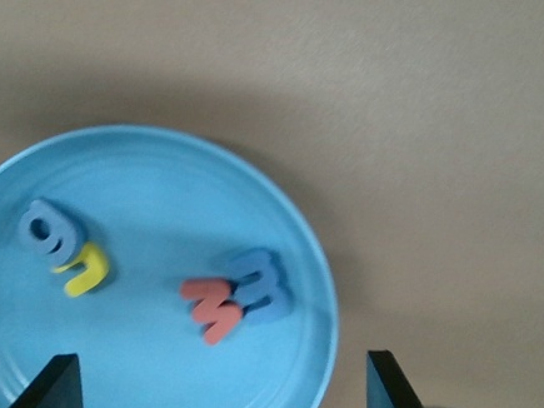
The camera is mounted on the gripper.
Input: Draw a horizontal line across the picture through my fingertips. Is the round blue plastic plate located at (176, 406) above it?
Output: no
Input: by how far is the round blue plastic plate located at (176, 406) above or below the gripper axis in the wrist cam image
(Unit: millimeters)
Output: 71 mm down
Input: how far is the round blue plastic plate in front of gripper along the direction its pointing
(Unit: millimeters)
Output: 87 mm
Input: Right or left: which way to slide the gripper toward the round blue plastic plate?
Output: left
